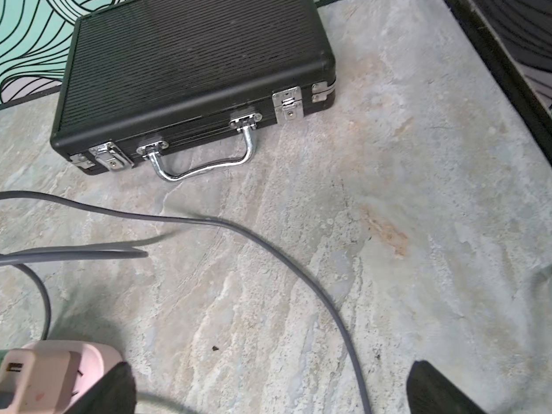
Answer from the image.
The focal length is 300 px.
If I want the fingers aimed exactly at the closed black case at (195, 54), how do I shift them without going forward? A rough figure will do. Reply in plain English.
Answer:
The planar move that aligns the end effector with the closed black case is 0.08 metres to the left and 0.08 metres up.
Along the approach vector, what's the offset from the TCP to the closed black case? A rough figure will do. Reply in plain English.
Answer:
Along where the gripper points, the separation between its tips and the closed black case is 0.29 metres.
